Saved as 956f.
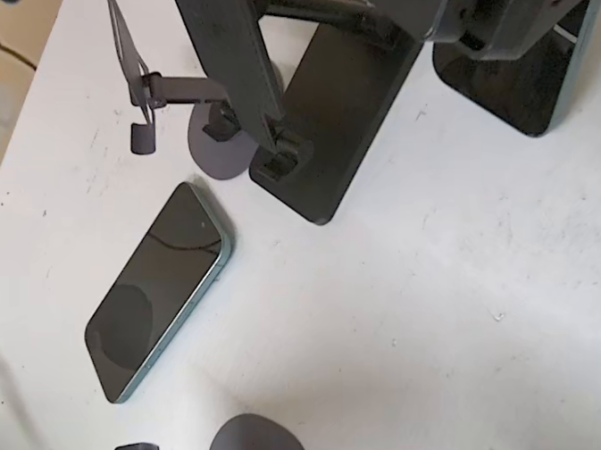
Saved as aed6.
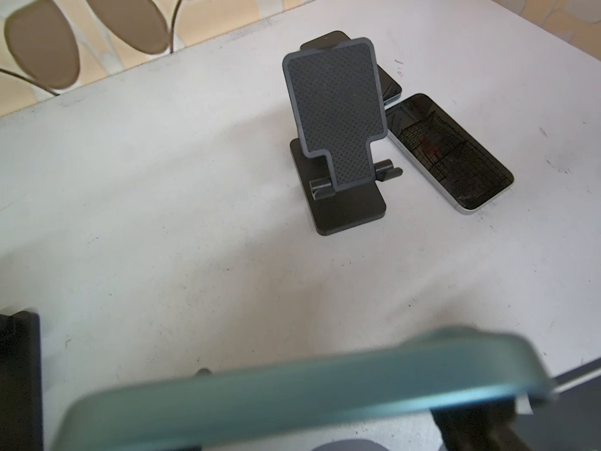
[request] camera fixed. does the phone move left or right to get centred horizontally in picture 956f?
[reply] Right
